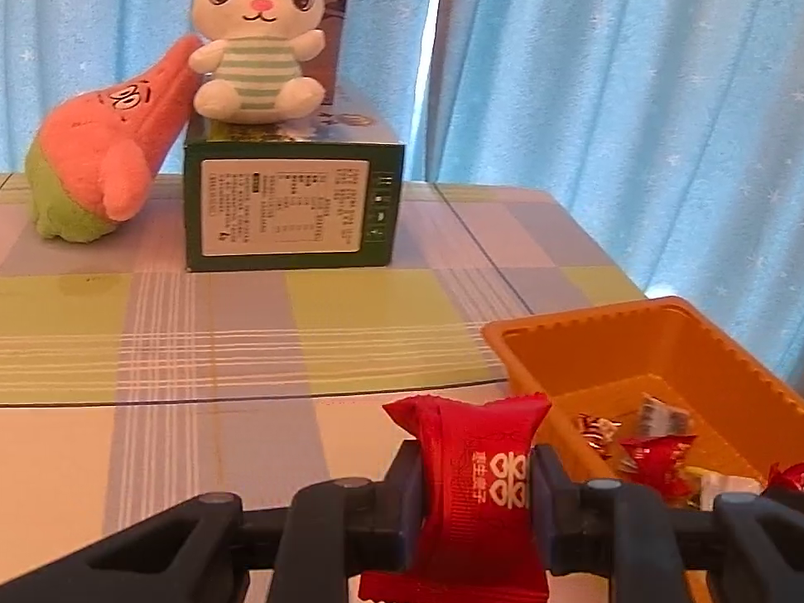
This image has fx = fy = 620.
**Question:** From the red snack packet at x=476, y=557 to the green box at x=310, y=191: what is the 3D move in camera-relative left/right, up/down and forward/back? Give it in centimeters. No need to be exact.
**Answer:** left by 15 centimetres, up by 16 centimetres, forward by 40 centimetres

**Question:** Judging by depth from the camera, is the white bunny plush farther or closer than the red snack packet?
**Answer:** farther

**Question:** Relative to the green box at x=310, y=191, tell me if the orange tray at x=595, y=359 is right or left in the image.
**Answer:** right

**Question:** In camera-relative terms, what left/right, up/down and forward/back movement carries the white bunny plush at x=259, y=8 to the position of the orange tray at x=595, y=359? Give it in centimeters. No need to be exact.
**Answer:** right by 28 centimetres, down by 30 centimetres, forward by 3 centimetres

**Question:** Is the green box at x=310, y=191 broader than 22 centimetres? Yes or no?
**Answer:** no

